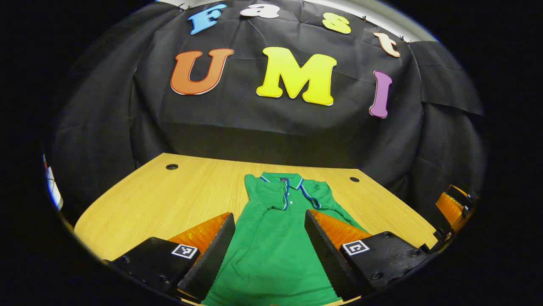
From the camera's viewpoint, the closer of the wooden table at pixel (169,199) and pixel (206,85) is the wooden table at pixel (169,199).
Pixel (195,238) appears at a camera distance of 7.6 cm.
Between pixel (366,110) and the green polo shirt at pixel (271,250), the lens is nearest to the green polo shirt at pixel (271,250).
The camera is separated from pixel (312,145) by 63.9 cm.
